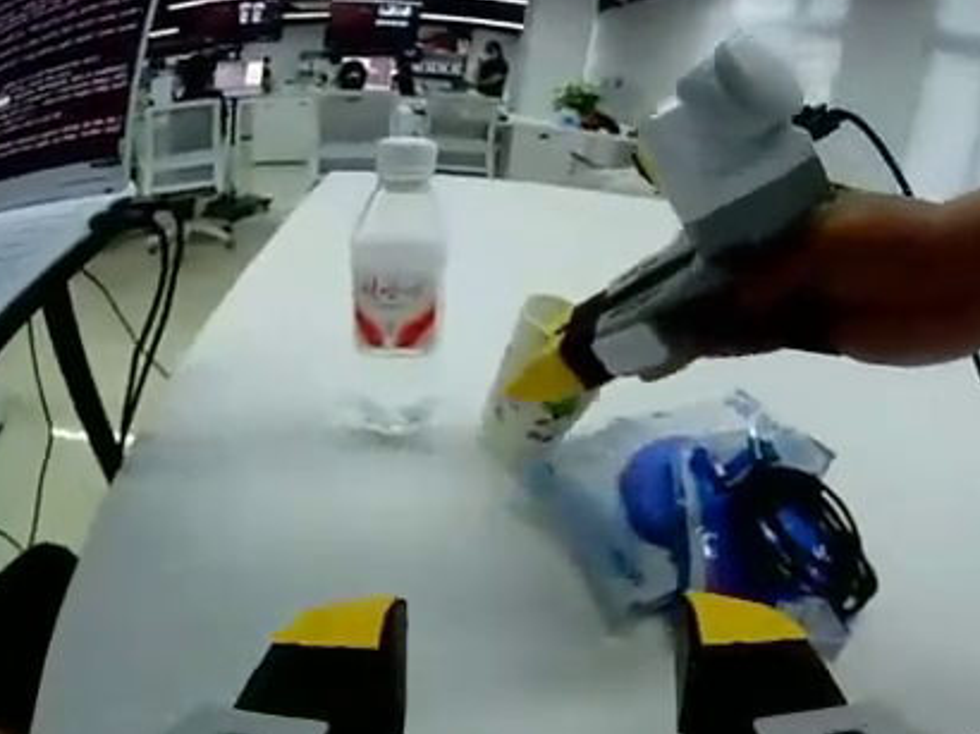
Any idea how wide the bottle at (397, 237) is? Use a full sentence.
The width of the bottle at (397, 237) is 49 mm.
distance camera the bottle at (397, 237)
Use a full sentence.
The estimated depth of the bottle at (397, 237) from the camera is 250 mm.
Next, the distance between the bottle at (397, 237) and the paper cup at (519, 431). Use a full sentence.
The segment joining the bottle at (397, 237) and the paper cup at (519, 431) has a length of 126 mm.
